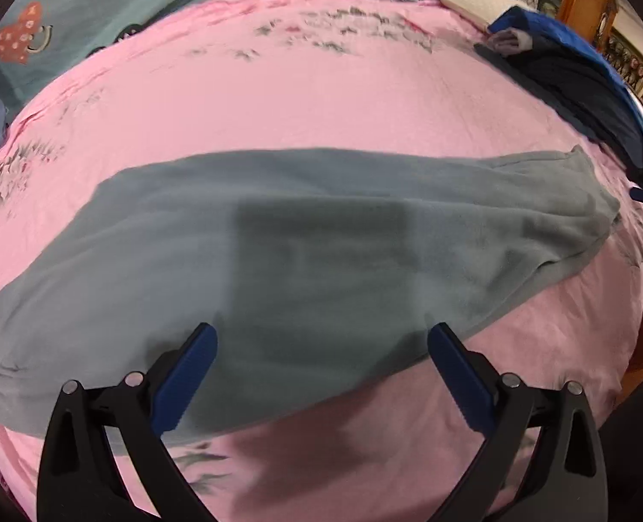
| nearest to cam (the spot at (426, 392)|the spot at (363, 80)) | The spot at (426, 392). |
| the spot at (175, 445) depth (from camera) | 97 mm. |
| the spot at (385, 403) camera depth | 111 mm. |
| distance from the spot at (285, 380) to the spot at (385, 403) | 49 mm. |
